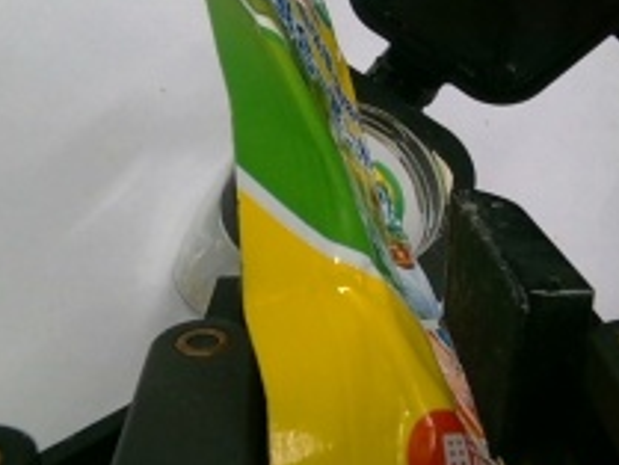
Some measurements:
Between the bag at (315, 324) and the spot at (45, 294), the one that comes first in depth is the bag at (315, 324).
In this image, the depth of the spot at (525, 365) is roughly 7.9 centimetres.
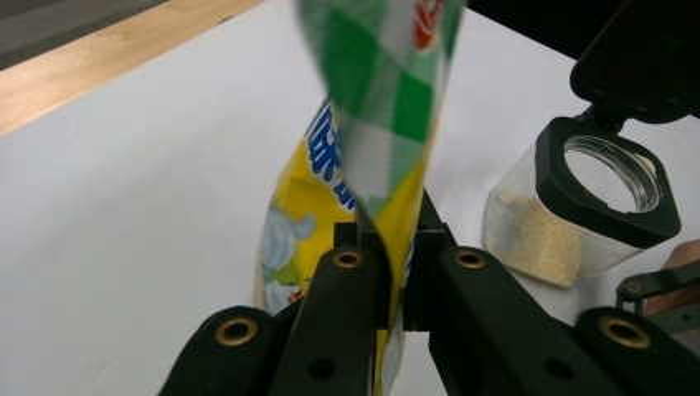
Between the spot at (553, 75) and the spot at (598, 71), the one that comes first in depth is the spot at (598, 71).
In this image, the depth of the spot at (217, 179) is roughly 24.6 centimetres.
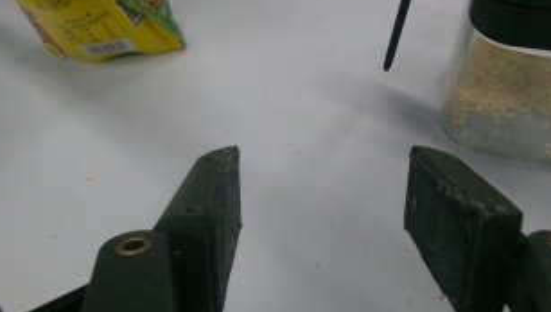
Between the light-brown granular filling at (523, 95) and the spot at (94, 115), the one that comes first in depth is the light-brown granular filling at (523, 95).
In this image, the depth of the spot at (323, 17) is roughly 25.7 centimetres.
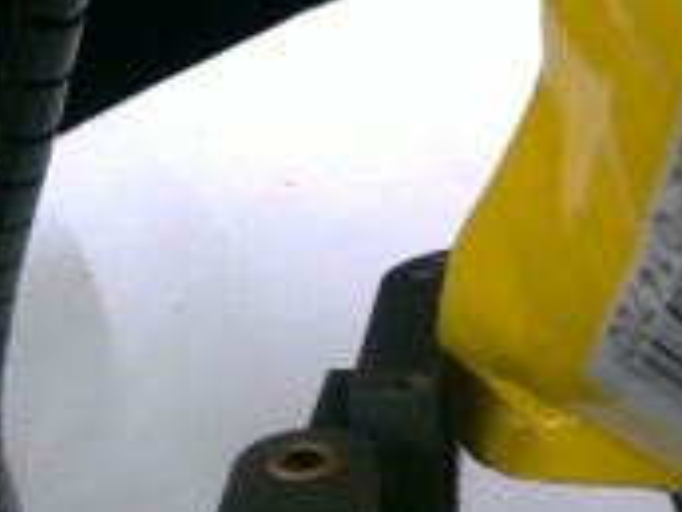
In this image, the depth of the spot at (77, 458) is roughly 27.6 centimetres.
